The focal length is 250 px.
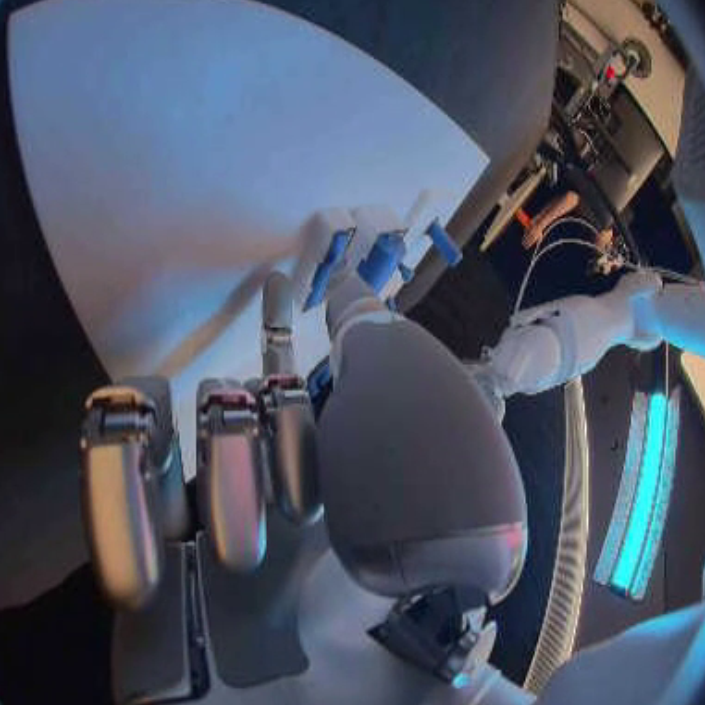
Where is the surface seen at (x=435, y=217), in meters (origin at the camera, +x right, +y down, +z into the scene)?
(0.092, -0.116, 0.248)

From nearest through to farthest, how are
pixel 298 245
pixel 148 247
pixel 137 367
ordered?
1. pixel 148 247
2. pixel 137 367
3. pixel 298 245

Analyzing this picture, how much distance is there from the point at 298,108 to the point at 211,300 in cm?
7.6

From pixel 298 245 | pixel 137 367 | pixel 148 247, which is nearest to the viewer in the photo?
pixel 148 247

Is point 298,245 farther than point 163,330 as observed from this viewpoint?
Yes

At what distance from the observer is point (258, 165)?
2.94 inches

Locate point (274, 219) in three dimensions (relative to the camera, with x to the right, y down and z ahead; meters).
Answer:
(-0.033, -0.047, 0.099)

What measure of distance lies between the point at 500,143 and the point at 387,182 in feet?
0.77

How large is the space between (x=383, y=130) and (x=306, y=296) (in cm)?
8.9

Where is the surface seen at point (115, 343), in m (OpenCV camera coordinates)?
(-0.092, -0.003, 0.070)

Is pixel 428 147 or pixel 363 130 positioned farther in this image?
pixel 428 147

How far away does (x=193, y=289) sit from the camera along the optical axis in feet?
0.29

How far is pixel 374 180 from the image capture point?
13.0cm

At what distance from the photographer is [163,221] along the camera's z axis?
6.0 cm

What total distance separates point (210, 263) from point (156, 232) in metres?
0.03

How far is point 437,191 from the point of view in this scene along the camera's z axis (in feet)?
0.68

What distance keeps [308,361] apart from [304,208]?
0.667 feet

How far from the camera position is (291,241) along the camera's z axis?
11.8 cm

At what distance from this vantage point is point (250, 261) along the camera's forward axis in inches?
4.18

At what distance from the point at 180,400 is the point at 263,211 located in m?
0.11

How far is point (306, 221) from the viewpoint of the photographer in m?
0.12

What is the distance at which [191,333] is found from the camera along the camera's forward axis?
0.346ft

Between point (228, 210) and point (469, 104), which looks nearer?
point (228, 210)
